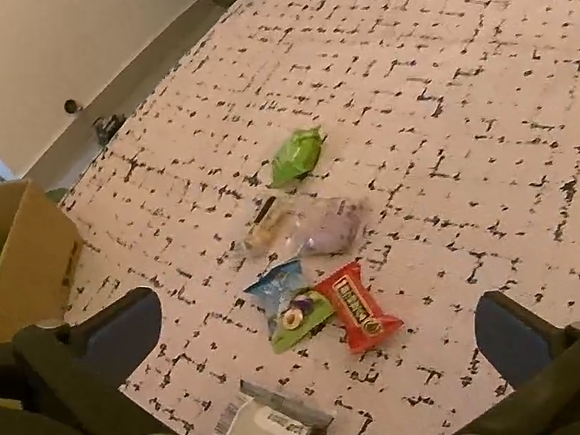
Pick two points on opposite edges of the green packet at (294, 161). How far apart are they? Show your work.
True size ~ 5.9 cm
Endpoints: (273, 188), (320, 130)
Apparent size = sqrt((320 - 273)**2 + (188 - 130)**2) = 75 px
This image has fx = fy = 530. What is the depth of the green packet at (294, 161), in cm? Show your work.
Distance from the camera = focal length * true size / apparent size = 530 * 5.9 / 75 = 41.7 cm
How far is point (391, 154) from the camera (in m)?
0.406
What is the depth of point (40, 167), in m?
1.339
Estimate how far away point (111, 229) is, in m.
0.471
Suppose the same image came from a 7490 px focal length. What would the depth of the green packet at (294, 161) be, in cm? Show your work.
Distance from the camera = focal length * true size / apparent size = 7490 * 5.9 / 75 = 589.2 cm
